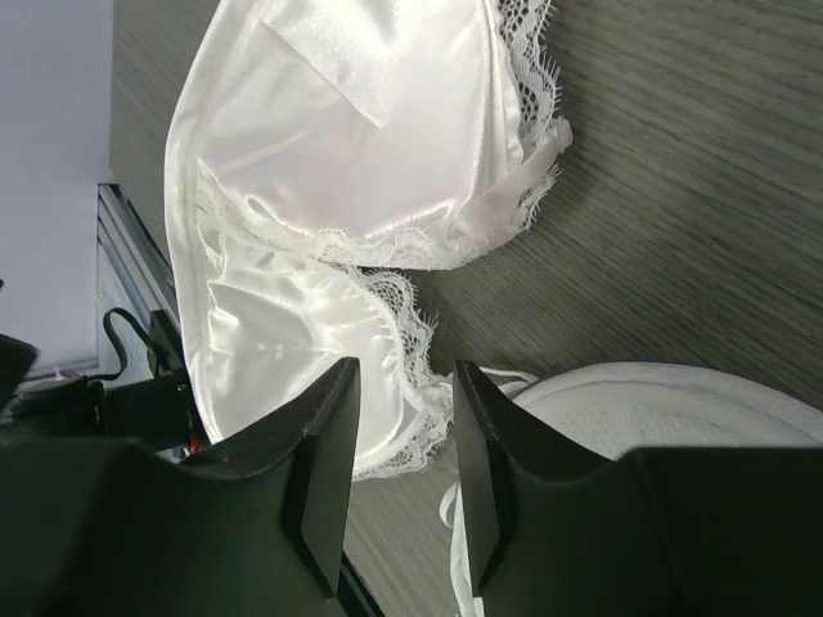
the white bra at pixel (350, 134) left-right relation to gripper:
Left.
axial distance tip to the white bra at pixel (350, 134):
3.6 inches.
